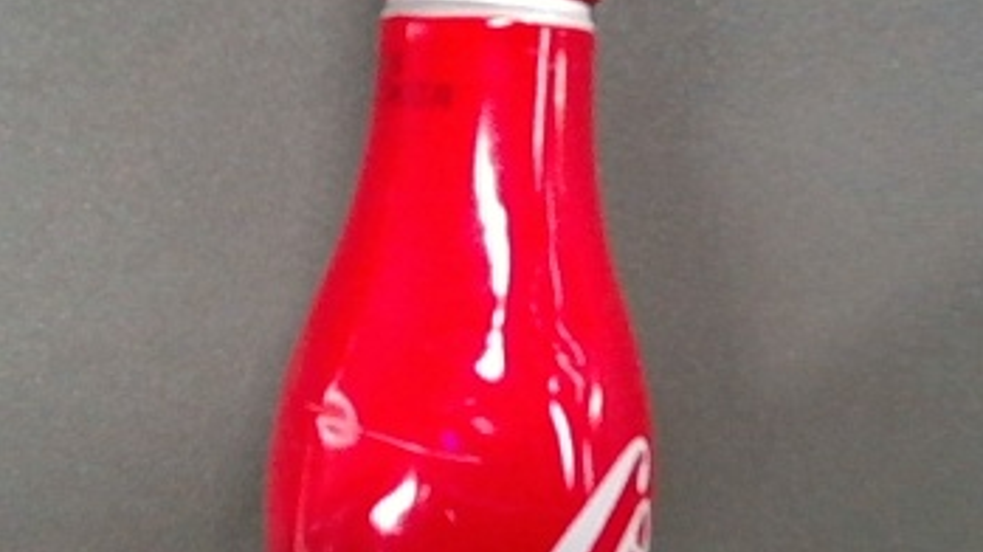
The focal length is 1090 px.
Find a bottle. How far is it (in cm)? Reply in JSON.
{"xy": [466, 457], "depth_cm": 11.7}
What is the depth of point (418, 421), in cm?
11.8
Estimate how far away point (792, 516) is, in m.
0.17
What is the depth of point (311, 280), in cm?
16.5
